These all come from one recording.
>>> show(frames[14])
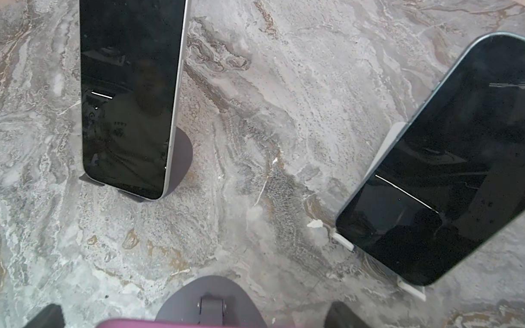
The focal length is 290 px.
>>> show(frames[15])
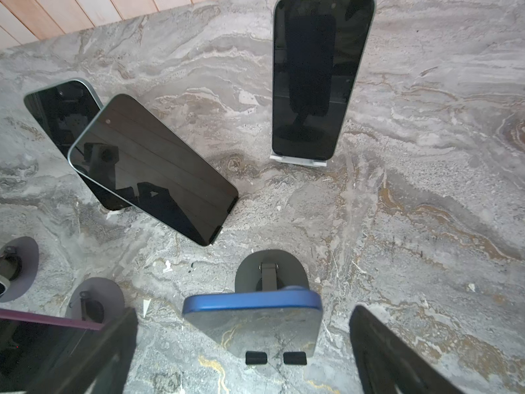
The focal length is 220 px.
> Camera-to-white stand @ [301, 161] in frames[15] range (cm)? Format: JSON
{"value_cm": 27.4}
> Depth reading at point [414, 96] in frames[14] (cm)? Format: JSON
{"value_cm": 33.5}
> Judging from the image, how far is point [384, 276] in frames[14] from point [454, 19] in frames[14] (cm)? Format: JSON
{"value_cm": 30.8}
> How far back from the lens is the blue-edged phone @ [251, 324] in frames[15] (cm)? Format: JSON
{"value_cm": 12.7}
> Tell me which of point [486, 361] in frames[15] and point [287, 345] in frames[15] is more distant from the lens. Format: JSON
{"value": "point [486, 361] in frames[15]"}
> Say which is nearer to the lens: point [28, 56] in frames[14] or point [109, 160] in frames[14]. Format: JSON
{"value": "point [109, 160] in frames[14]"}
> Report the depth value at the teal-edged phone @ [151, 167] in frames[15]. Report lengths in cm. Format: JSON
{"value_cm": 18.8}
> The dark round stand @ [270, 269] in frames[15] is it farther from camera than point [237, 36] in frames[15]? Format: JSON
{"value": false}
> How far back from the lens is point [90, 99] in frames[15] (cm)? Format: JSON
{"value_cm": 20.2}
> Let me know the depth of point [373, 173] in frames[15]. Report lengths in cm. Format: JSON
{"value_cm": 27.4}
